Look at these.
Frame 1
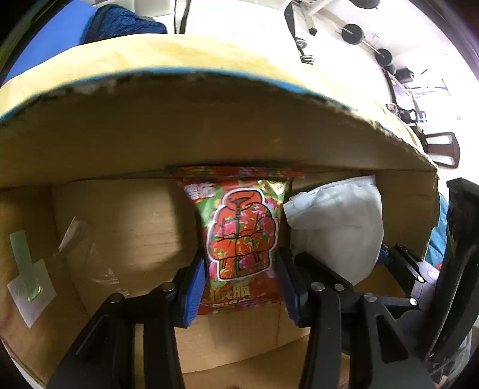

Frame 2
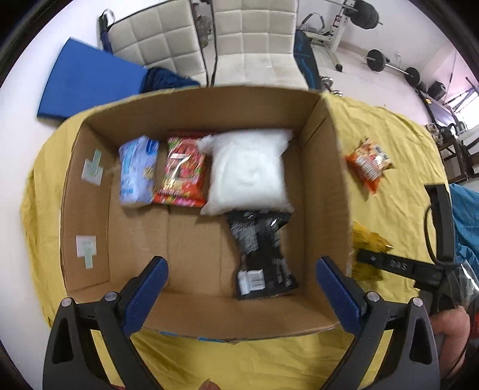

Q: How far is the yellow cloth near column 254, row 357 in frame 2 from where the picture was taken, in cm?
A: around 22.0 centimeters
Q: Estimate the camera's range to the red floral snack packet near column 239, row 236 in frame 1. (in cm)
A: around 11.1 centimeters
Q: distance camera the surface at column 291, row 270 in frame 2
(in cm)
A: around 24.2 centimeters
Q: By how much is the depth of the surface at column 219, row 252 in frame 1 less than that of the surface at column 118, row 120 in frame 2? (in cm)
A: 9.3 centimeters
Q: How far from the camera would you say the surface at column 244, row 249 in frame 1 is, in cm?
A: around 11.2 centimeters
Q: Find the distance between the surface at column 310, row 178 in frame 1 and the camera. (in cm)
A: around 15.0 centimeters
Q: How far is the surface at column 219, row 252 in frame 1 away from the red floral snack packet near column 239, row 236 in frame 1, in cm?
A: around 1.6 centimeters
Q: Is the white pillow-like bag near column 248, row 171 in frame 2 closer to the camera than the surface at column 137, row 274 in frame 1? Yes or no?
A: no
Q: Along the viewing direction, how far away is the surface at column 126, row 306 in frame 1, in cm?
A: around 6.0 centimeters
